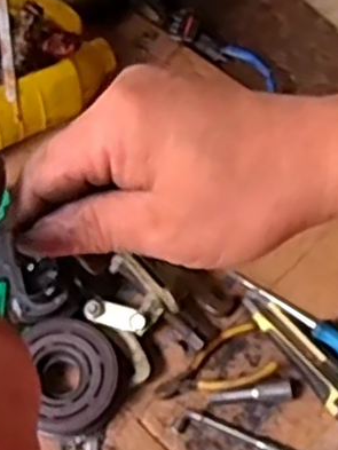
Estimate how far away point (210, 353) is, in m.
0.80
